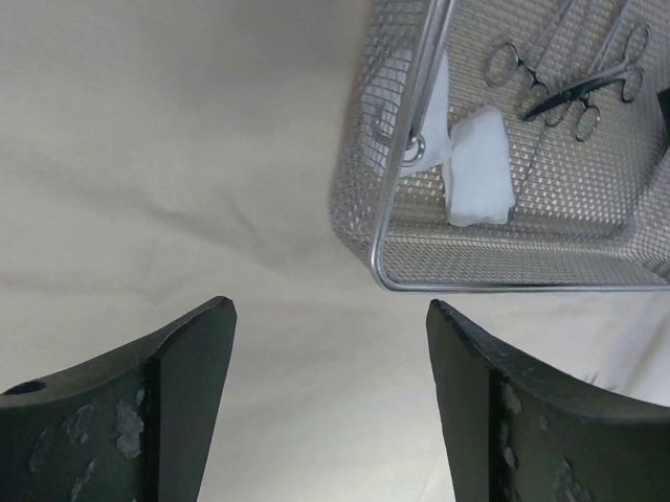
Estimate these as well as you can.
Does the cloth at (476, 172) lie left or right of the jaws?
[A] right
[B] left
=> [A]
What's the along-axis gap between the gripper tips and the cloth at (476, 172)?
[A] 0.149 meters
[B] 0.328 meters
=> [A]
